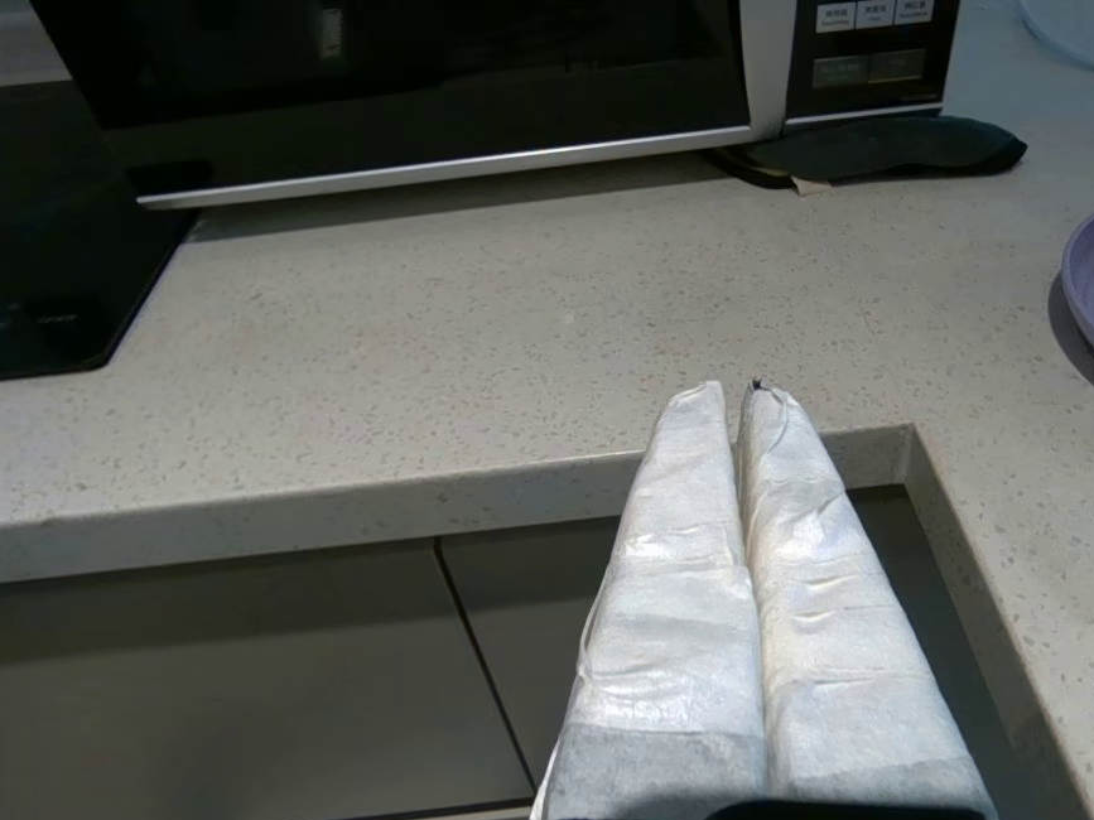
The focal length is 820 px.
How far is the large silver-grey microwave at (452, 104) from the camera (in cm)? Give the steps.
Actual span ≈ 48.4 cm
Edge pixels: (86, 104), (940, 104)
Apparent span = 940 - 86 = 854 px
Distance = focal length * actual span / apparent span = 820 * 48.4 / 854 = 46.5 cm
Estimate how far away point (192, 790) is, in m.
0.51
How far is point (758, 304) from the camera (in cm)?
40.7
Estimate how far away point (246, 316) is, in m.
0.45
